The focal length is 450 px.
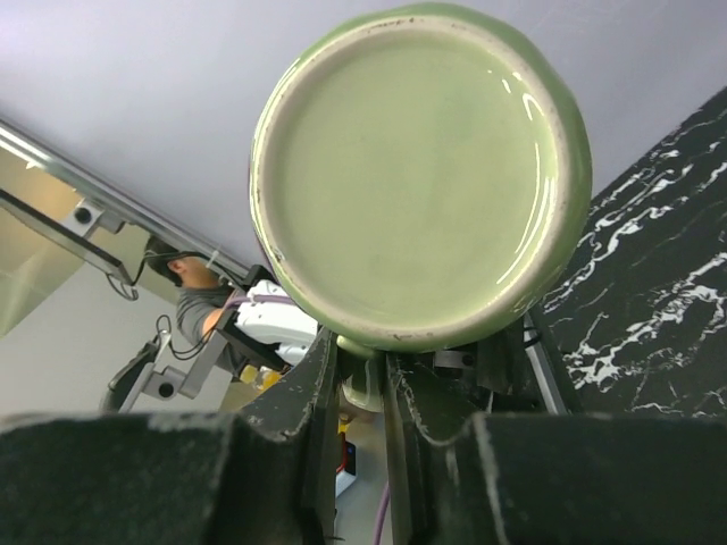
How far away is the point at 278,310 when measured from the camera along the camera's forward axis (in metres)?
0.48

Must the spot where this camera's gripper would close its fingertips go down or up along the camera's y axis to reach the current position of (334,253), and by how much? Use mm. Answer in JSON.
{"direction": "up", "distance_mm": 25}

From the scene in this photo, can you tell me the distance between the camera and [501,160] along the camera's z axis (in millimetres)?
100

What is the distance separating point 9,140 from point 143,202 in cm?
19.6

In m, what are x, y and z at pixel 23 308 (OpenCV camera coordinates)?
(-2.315, 0.207, 2.951)

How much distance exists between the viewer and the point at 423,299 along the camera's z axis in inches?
4.13

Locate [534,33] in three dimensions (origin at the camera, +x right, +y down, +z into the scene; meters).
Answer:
(0.204, -0.299, 0.540)

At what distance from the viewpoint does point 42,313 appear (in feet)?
7.25

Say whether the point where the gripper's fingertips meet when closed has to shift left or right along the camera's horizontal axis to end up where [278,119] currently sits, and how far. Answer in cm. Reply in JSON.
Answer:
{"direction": "left", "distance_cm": 1.9}

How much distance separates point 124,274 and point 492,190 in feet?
2.24

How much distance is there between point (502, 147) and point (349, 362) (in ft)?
0.22

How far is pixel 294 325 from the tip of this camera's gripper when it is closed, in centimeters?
31.5

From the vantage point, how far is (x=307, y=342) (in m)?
0.47

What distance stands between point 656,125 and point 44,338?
252.5 cm

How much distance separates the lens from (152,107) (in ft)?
2.09

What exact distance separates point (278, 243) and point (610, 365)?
44.8 centimetres

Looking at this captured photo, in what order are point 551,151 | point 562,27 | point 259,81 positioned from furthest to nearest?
point 259,81 > point 562,27 > point 551,151

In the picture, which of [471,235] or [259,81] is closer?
[471,235]

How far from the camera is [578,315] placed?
522 mm

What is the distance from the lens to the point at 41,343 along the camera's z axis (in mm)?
2096

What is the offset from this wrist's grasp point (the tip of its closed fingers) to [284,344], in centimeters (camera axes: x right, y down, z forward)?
(-9.8, 6.1, 38.4)

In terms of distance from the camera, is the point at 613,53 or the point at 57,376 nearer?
the point at 613,53

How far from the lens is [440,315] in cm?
10.5

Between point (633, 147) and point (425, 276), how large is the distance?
625 millimetres

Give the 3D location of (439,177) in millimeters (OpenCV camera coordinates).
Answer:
(16, -23, 101)

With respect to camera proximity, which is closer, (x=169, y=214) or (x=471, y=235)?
(x=471, y=235)

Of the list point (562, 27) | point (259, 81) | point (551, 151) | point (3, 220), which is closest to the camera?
point (551, 151)
